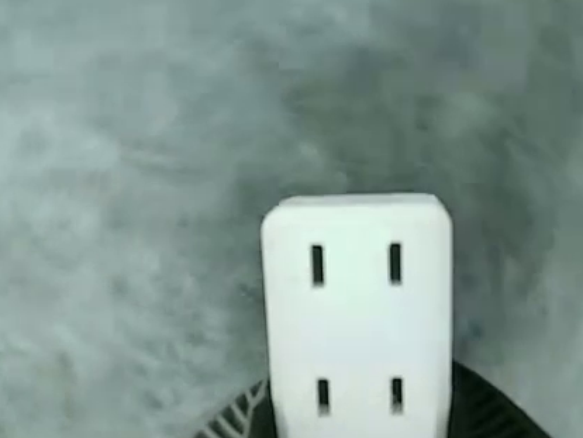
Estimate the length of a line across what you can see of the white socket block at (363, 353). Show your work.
Real span ≈ 2.8 cm
Edges: (269, 353), (451, 353)
Span in pixels = 451 - 269 = 182 px
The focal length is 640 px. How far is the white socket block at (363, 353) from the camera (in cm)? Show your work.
Distance = focal length × real span / span in pixels = 640 × 2.8 / 182 = 9.8 cm
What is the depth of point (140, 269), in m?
0.105
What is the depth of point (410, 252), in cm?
9.0
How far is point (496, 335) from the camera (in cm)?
10.9
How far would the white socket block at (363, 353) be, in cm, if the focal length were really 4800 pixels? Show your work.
Distance = focal length × real span / span in pixels = 4800 × 2.8 / 182 = 73.8 cm
